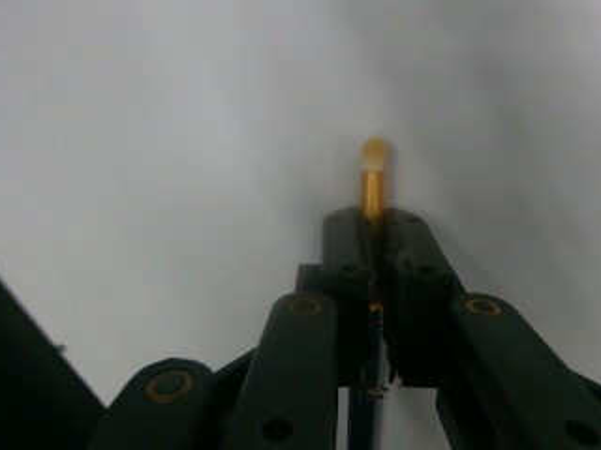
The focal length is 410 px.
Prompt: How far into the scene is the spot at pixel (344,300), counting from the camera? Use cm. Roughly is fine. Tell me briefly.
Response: 7 centimetres or so.

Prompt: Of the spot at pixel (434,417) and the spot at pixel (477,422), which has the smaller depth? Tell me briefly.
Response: The spot at pixel (477,422) is the nearer one.

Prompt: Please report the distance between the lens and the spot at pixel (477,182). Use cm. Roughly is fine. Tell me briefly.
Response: The camera is 11 centimetres from the spot at pixel (477,182).

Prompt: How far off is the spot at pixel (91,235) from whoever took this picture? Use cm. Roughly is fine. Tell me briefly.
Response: It's 12 centimetres away.

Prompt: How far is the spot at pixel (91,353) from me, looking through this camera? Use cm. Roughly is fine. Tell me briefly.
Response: Roughly 12 centimetres from the viewpoint.

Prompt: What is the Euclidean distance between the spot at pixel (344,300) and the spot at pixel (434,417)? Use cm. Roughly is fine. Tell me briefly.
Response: Roughly 7 centimetres in a straight line.

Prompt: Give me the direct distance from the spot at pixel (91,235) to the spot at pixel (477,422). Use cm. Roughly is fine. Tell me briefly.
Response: The distance is about 11 centimetres.

